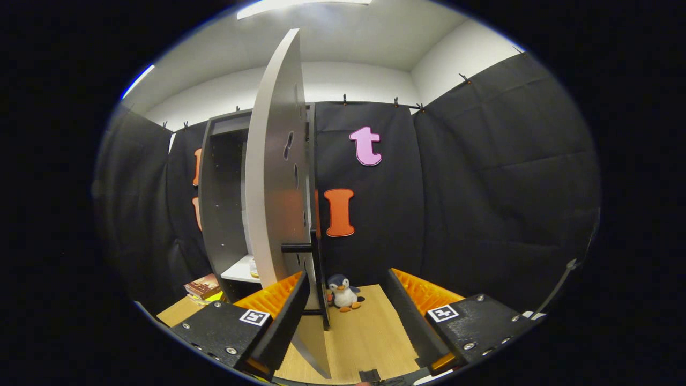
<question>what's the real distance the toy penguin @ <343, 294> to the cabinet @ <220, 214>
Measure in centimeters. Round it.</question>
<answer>approx 63 cm</answer>
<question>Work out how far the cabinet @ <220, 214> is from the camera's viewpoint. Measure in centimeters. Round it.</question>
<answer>That's 50 cm.</answer>
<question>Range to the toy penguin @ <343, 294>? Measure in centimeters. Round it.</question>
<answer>The toy penguin @ <343, 294> sits about 69 cm away.</answer>
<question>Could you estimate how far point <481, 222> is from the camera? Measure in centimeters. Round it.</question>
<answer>Roughly 65 cm.</answer>
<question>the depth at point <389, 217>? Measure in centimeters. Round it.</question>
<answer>It's 103 cm away.</answer>
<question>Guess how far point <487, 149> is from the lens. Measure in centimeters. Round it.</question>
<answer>Estimated at 58 cm.</answer>
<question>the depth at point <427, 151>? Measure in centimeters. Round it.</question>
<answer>102 cm.</answer>
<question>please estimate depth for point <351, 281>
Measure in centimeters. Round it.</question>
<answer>Maybe 101 cm.</answer>
